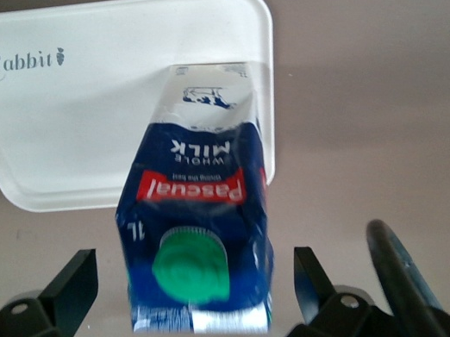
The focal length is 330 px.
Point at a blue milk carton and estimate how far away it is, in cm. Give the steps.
Pixel: (191, 218)
Edges: (117, 208), (264, 194)
Size in pixels = √((264 − 117)² + (208 − 194)²) = 148 px
True size ≈ 7.4 cm
Distance from the camera = focal length × true size ÷ size in pixels = 330 × 7.4 ÷ 148 = 16.5 cm
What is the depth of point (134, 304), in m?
0.165
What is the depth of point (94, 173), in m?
0.371
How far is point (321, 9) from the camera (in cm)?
29.0
